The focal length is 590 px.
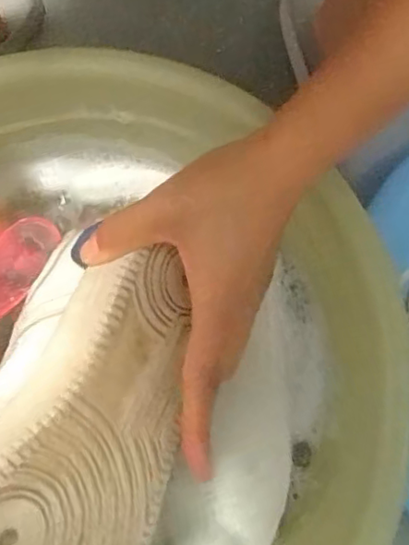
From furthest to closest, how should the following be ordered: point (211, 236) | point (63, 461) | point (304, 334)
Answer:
1. point (304, 334)
2. point (211, 236)
3. point (63, 461)

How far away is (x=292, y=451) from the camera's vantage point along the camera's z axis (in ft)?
1.327

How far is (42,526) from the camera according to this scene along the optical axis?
10.12 inches

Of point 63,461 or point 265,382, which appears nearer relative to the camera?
point 63,461

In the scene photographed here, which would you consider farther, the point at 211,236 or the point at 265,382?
the point at 265,382

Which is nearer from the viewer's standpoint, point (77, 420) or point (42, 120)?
point (77, 420)

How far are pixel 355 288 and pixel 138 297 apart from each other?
143 millimetres

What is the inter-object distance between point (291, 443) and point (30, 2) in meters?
0.478

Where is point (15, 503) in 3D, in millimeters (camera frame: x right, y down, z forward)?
(-74, 90, 250)

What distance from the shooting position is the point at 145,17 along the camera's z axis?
63.2 cm

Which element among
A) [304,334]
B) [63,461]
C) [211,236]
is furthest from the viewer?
[304,334]

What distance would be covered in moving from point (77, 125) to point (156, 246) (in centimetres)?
18.2

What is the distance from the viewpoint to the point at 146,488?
290mm

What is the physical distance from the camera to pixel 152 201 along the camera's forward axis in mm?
288

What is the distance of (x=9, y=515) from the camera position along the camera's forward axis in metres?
0.249

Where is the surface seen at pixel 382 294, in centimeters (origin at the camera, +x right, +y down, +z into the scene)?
(10.4, 1.2, 34.6)

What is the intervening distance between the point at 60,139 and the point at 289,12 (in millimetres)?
243

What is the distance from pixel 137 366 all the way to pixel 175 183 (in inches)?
3.55

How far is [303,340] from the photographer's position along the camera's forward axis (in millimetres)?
417

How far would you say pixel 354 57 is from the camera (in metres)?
0.282

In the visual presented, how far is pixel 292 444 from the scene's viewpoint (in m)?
0.405

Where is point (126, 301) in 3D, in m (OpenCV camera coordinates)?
(-0.036, 0.012, 0.283)

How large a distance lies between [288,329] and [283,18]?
29.4cm
